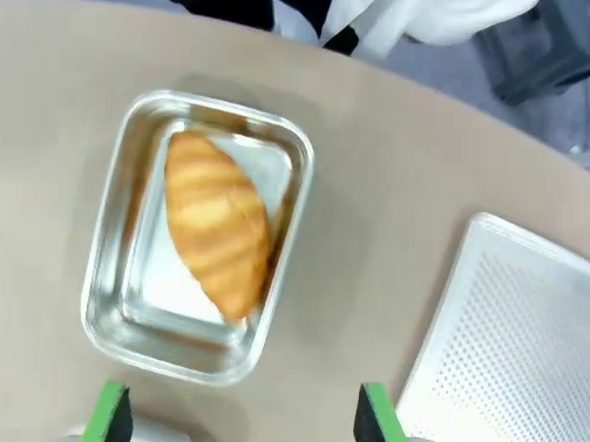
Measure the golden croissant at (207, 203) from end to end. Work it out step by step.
True size ~ 12.5 cm
Edges: (171, 139), (259, 297)
Size in pixels = sqrt((259 - 171)**2 + (297 - 139)**2) = 181 px
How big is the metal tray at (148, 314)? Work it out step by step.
True size ~ 18.5 cm
Edges: (155, 371), (230, 103)
Size in pixels = sqrt((230 - 155)**2 + (371 - 103)**2) = 278 px
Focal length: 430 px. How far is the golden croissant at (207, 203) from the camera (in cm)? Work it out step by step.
Depth = focal length * true size / size in pixels = 430 * 12.5 / 181 = 29.7 cm
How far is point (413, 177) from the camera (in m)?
0.306
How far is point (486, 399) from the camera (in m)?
0.337
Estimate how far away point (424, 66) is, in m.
1.092
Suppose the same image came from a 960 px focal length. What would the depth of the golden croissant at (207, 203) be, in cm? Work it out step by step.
Depth = focal length * true size / size in pixels = 960 * 12.5 / 181 = 66.3 cm
